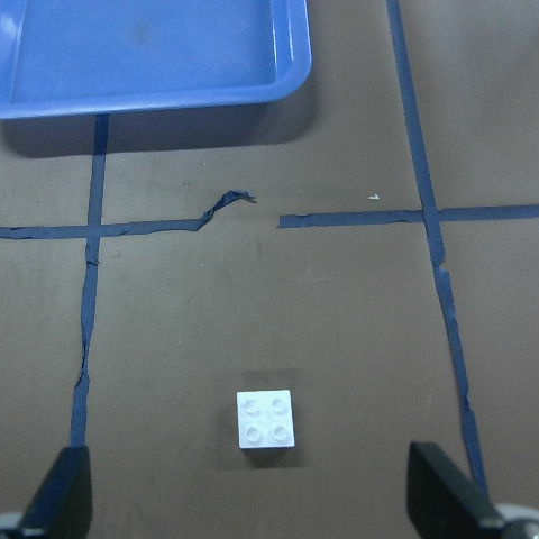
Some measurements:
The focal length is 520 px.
Sliding the white block at pixel <264, 410> over to the tray at pixel <49, 56> would move it in the image in this vertical direction: up.
If the tray at pixel <49, 56> were picked up and set down at the white block at pixel <264, 410>, it would have traveled across the image to the right.
